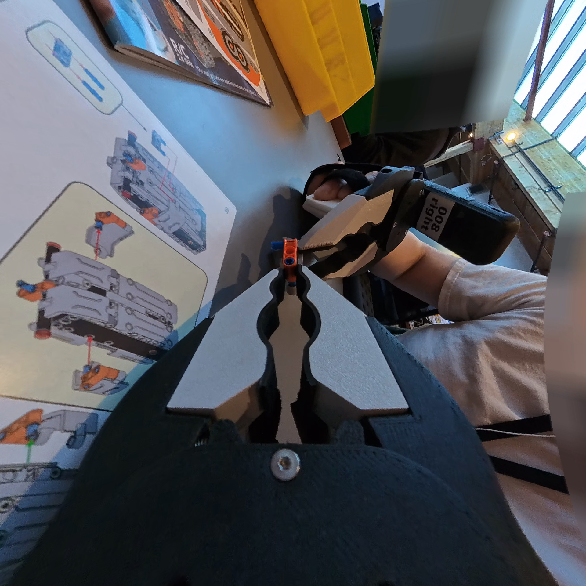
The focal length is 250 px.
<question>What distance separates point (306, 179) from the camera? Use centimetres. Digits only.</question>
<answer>31.0</answer>
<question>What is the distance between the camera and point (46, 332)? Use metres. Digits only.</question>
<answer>0.065</answer>
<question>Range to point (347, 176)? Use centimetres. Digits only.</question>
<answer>20.2</answer>
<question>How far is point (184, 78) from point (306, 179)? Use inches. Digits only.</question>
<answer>7.4</answer>
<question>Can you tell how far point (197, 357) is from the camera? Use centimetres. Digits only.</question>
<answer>7.9</answer>
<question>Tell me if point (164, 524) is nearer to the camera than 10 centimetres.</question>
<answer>Yes.</answer>
